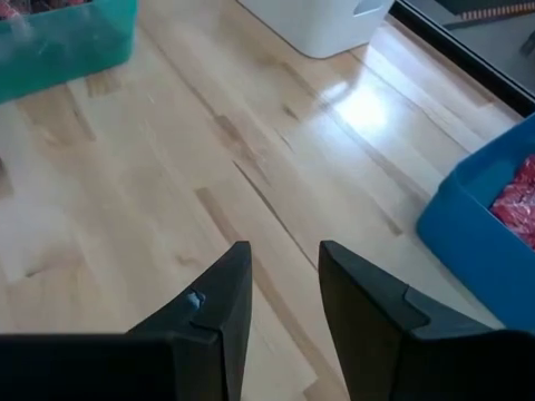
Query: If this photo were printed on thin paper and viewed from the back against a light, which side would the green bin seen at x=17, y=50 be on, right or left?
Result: right
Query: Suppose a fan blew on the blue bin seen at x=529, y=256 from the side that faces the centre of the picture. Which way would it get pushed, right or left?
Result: right
